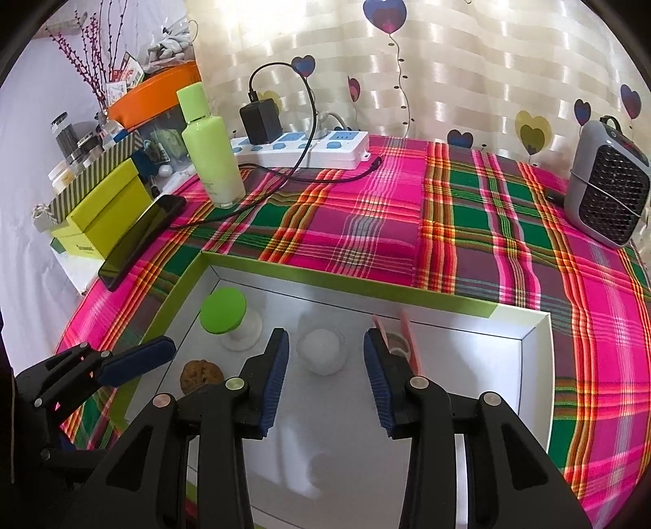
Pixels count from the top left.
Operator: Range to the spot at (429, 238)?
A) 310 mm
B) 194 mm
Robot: B
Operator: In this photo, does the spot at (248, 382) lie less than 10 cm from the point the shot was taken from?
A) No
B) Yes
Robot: B
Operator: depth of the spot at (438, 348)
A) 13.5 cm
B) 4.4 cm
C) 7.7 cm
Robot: A
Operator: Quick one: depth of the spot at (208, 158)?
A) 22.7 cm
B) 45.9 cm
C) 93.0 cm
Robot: A
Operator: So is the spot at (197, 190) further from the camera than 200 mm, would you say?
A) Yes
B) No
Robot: A
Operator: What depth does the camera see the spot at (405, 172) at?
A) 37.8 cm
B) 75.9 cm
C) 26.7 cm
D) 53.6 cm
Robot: C
